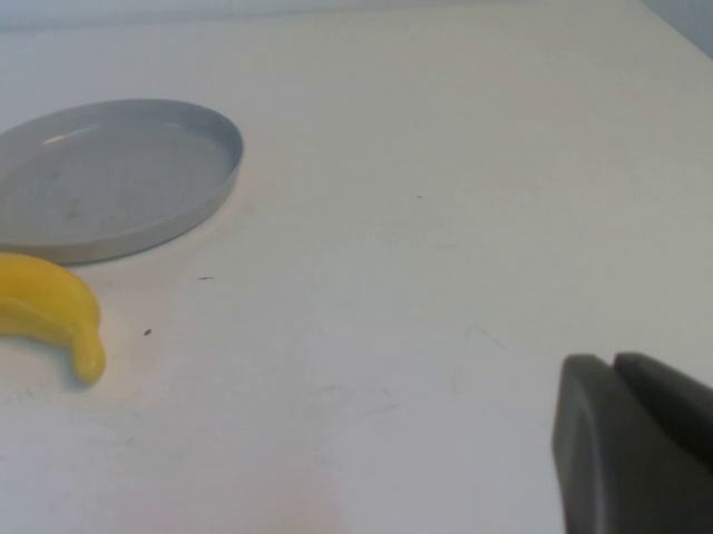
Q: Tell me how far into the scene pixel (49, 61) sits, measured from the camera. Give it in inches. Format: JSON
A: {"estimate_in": 26.6}
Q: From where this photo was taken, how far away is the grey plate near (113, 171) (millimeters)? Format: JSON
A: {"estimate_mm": 477}
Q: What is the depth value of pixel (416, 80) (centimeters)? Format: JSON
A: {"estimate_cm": 60.6}
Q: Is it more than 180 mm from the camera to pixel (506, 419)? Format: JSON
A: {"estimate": true}
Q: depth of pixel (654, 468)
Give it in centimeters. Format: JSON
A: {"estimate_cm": 7.9}
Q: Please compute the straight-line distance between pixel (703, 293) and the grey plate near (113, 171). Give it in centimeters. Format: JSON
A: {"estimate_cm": 38.1}
